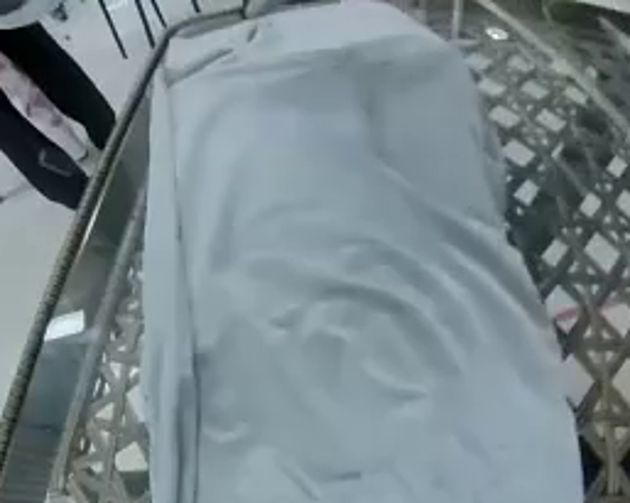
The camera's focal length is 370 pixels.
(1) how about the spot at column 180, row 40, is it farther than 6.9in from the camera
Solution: Yes.
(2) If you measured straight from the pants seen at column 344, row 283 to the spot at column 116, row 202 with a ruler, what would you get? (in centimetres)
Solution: Straight line: 21.4cm.
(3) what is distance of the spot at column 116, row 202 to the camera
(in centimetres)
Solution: Close to 30.1cm.
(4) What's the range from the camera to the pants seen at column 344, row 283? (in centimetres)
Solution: 23.3cm, roughly.
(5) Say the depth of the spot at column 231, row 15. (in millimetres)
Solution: That's 436mm.
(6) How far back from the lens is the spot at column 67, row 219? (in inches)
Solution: Looks like 51.2in.
